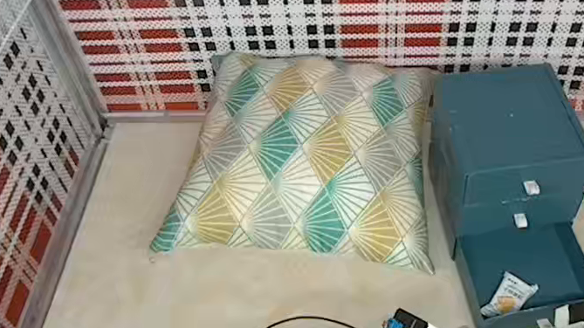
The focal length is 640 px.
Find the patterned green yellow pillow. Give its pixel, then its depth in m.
(300, 155), 0.962 m
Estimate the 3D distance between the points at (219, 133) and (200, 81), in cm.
27.7
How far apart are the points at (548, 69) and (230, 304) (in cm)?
60.9
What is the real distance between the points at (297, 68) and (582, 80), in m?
0.561
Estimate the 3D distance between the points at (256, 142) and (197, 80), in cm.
34.3
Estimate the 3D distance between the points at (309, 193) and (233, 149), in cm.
13.9
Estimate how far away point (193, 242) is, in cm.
94.9
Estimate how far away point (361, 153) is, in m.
0.981
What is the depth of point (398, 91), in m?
1.085
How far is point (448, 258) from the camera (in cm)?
102.6
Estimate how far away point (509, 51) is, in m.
1.202
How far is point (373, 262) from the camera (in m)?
0.939
